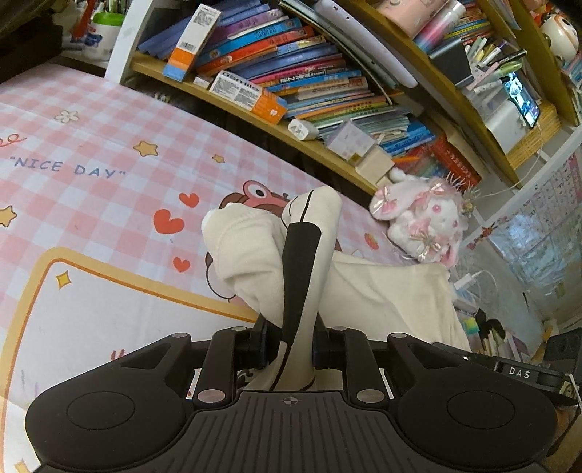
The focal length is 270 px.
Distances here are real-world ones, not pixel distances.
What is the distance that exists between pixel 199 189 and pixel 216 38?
327 millimetres

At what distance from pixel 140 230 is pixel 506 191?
82.1 centimetres

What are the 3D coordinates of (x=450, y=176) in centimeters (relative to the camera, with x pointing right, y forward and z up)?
(40.3, 59.2, 19.0)

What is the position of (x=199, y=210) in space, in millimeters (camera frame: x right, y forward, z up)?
(-103, 289, 45)

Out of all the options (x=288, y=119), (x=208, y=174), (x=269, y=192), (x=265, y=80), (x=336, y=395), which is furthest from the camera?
(x=288, y=119)

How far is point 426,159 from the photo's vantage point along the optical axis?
21.73 inches

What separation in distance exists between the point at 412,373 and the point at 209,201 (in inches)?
11.34

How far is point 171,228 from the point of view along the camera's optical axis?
25.2cm

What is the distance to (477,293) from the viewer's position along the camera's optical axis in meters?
0.563

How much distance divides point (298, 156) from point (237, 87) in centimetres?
18.5

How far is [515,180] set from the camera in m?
0.518

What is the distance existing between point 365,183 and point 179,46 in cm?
45.3

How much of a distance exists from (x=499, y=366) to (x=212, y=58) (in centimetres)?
60.6

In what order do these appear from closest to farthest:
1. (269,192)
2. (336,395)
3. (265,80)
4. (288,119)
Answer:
(336,395), (269,192), (265,80), (288,119)

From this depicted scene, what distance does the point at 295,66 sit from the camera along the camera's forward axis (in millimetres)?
428

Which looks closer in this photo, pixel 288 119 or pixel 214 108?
pixel 214 108

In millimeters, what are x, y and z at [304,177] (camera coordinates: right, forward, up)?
(22, 486, 135)

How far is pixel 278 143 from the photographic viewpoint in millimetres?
497

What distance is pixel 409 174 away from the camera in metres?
0.558

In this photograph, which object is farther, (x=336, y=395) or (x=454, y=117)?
(x=454, y=117)

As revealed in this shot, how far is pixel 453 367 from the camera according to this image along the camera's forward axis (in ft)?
0.218

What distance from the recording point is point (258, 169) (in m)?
0.413

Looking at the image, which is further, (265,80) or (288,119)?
(288,119)
